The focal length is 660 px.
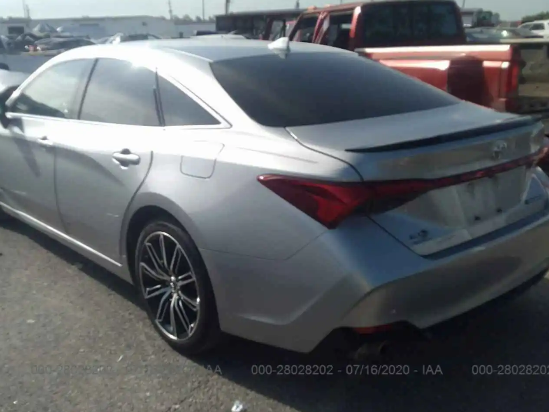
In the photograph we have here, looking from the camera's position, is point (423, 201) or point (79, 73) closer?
point (423, 201)

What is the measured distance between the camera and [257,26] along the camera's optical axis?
560 inches

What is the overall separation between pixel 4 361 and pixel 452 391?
240cm

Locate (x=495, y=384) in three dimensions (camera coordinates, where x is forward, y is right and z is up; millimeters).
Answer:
(3363, 1106, -896)

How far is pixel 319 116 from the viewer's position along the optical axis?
11.0 ft

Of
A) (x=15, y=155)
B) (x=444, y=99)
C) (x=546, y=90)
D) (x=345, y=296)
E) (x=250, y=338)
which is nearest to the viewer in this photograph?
(x=345, y=296)

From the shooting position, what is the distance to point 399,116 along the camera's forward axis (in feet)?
11.3

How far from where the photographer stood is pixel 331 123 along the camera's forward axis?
3.27 m

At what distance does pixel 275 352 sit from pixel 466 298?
1159 millimetres

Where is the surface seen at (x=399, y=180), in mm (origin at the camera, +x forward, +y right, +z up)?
(2755, 516, 105)

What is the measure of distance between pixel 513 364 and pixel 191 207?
188 centimetres

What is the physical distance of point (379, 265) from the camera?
105 inches

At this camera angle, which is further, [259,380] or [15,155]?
[15,155]

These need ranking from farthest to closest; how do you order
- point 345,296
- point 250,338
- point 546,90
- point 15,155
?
1. point 546,90
2. point 15,155
3. point 250,338
4. point 345,296

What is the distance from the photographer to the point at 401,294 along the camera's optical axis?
8.92 feet

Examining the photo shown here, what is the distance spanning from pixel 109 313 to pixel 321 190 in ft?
6.73

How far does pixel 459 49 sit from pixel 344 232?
4703 mm

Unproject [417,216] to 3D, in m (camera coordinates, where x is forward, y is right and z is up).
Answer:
(2.82, 0.60, -0.04)

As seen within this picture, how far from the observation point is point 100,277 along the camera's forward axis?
187 inches

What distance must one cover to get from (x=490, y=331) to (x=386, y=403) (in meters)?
1.00

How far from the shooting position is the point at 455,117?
3444 mm

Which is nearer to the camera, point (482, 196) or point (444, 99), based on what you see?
point (482, 196)

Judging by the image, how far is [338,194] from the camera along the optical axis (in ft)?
8.86
